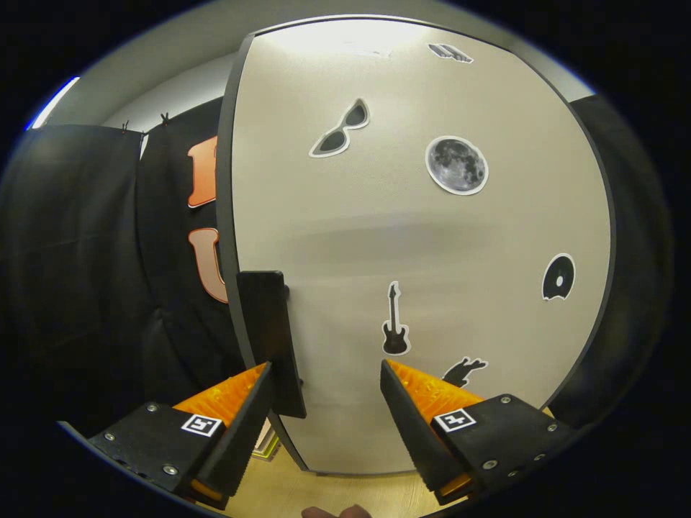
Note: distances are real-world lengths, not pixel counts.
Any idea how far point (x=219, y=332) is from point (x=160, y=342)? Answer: 275 millimetres
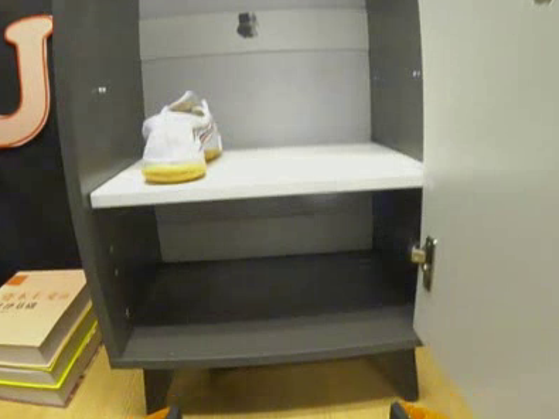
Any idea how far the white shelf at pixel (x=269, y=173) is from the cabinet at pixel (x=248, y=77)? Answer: 258 millimetres
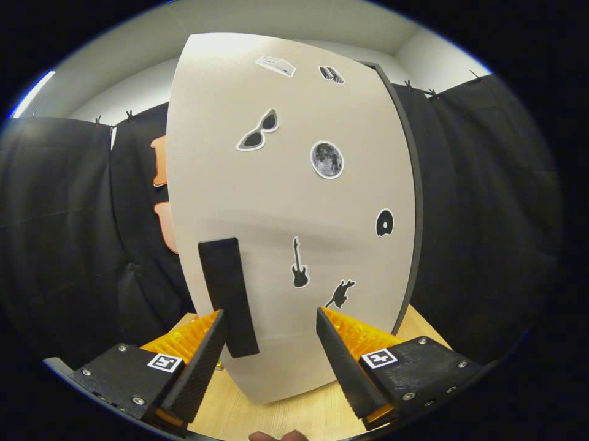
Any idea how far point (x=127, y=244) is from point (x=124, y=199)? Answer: 256 millimetres
